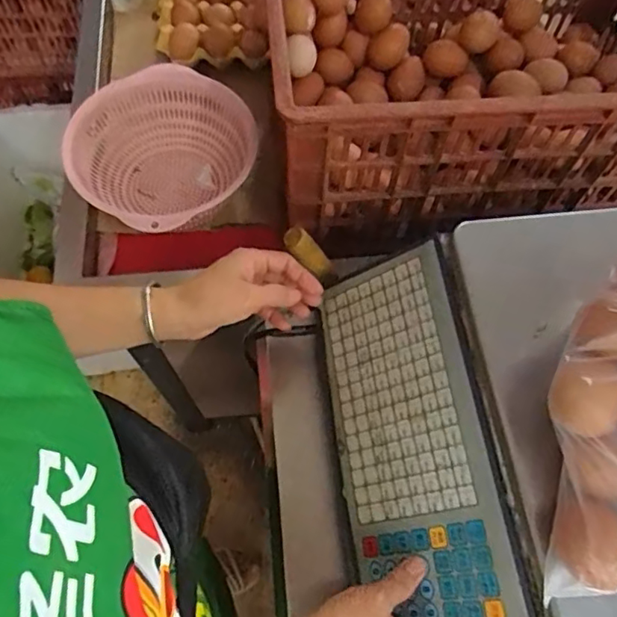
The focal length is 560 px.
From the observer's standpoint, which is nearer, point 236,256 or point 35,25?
point 236,256

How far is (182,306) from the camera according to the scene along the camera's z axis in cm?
43.6

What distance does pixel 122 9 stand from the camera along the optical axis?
873 millimetres

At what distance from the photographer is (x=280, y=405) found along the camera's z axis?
1.974ft

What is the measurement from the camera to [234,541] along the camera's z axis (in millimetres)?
1274

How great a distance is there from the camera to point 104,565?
233mm

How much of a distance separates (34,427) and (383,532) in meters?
0.32

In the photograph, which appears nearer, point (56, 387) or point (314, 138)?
point (56, 387)

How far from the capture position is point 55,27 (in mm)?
1374

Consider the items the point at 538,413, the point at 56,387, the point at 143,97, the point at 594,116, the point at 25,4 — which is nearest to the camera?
the point at 56,387

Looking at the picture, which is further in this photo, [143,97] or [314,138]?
[143,97]

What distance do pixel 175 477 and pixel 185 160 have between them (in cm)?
46.0

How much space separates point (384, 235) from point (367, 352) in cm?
22.6

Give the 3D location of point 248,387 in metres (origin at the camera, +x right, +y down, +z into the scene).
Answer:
(-0.109, 0.143, 1.011)

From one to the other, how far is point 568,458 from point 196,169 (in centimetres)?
57.4

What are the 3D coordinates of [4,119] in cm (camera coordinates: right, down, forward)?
(-72.5, -44.9, 132.4)

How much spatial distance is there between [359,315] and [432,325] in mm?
80

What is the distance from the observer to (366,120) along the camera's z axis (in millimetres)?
483

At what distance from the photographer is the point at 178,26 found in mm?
806

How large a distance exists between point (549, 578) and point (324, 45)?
2.045 feet

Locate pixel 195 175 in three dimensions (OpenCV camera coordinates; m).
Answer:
(-0.151, -0.177, 0.741)

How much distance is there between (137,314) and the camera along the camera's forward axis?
43.8cm

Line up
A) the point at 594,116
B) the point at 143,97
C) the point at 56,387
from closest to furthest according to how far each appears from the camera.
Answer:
the point at 56,387 < the point at 594,116 < the point at 143,97
